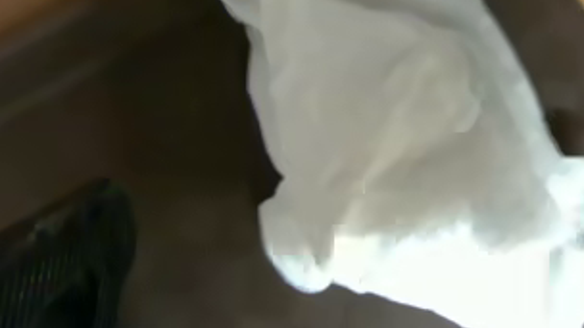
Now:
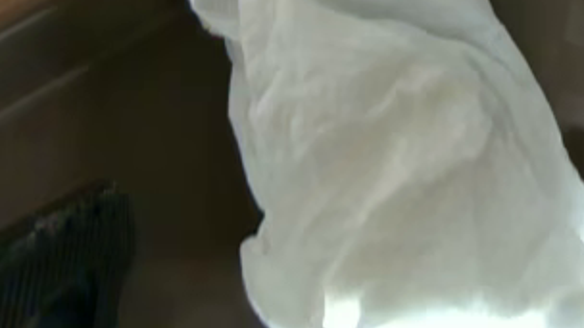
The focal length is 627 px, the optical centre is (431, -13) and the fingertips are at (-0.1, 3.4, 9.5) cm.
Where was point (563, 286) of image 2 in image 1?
[542, 242]
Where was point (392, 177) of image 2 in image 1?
[395, 147]
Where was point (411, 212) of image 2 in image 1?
[411, 177]
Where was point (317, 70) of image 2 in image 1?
[329, 54]
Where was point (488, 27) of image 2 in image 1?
[479, 19]
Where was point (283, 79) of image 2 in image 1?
[299, 61]
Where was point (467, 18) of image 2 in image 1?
[461, 10]
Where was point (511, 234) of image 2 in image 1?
[498, 197]
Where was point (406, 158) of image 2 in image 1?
[406, 131]
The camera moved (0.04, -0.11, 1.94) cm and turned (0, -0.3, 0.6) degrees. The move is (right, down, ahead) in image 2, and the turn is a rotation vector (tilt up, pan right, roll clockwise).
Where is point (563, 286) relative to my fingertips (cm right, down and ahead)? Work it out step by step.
Same point in image 1: (542, 242)
Lens distortion: small
Without the rotation = (542, 242) rotated by (0, 0.3, -0.6) degrees = (548, 241)
Disparity in y = 241 − 286 = -45 px
Pixels from centre = 241 − (-13) = 254 px
Depth = (focal length × move down − pixels from centre × move ahead) / disparity = (627 × (-0.11) − 254 × 1.94) / (-45) = (-68.97 − 492.76) / (-45) = -561.73 / (-45) = 12.5 cm
Right of the camera = (x − centre x) × depth / focal length = (563 − 431) × 12.5 / 627 = 2.6 cm
Down from the camera = (y − centre y) × depth / focal length = (286 − (-13)) × 12.5 / 627 = 6.0 cm
From the fingertips = (right, down, depth) − fingertips = (2.6, 6.0, 12.5) − (-0.1, 3.4, 9.5) = (2.7, 2.6, 3.0) cm
Would closing now pinch that exact spot? no
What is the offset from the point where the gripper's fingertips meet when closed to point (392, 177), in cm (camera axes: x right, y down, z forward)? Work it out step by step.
Same point in image 1: (395, 147)
Lens distortion: small
Without the rotation = (395, 147) rotated by (0, 0.3, -0.6) degrees = (400, 147)
Disparity in y = 147 − 177 = -30 px
Pixels from centre = 147 − (-13) = 160 px
Depth = (focal length × move down − pixels from centre × move ahead) / disparity = (627 × (-0.11) − 160 × 1.94) / (-30) = (-68.97 − 310.4) / (-30) = -379.37 / (-30) = 12.6 cm
Right of the camera = (x − centre x) × depth / focal length = (392 − 431) × 12.6 / 627 = -0.8 cm
Down from the camera = (y − centre y) × depth / focal length = (177 − (-13)) × 12.6 / 627 = 3.8 cm
From the fingertips = (right, down, depth) − fingertips = (-0.8, 3.8, 12.6) − (-0.1, 3.4, 9.5) = (-0.7, 0.4, 3.1) cm
Would closing now pinch that exact spot? no
